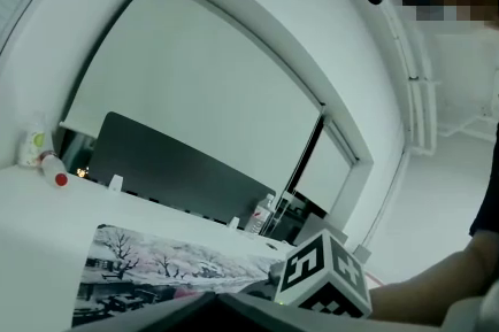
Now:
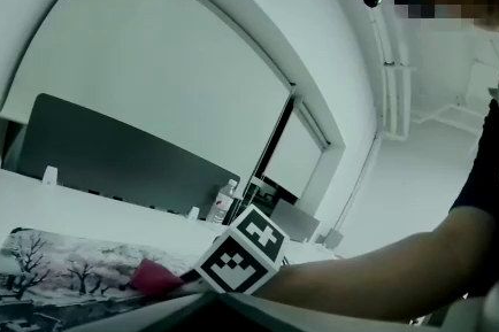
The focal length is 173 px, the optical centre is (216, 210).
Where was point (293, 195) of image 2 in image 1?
[323, 210]
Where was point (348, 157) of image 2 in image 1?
[377, 173]
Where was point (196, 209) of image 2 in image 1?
[236, 219]
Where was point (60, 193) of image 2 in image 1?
[126, 199]
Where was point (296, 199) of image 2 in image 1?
[325, 214]
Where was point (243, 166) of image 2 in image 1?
[276, 181]
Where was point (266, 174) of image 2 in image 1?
[297, 189]
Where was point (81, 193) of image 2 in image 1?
[143, 200]
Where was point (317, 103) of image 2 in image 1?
[346, 121]
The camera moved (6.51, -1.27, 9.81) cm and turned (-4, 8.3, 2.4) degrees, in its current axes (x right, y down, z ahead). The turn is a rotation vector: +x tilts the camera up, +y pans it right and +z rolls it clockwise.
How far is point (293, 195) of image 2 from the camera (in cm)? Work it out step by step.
Same point in image 1: (323, 210)
Lens distortion: too large to triangulate
Depth ~ 164.0 cm
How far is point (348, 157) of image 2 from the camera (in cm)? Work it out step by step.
Same point in image 1: (377, 173)
Lens distortion: too large to triangulate
Depth ~ 157.7 cm
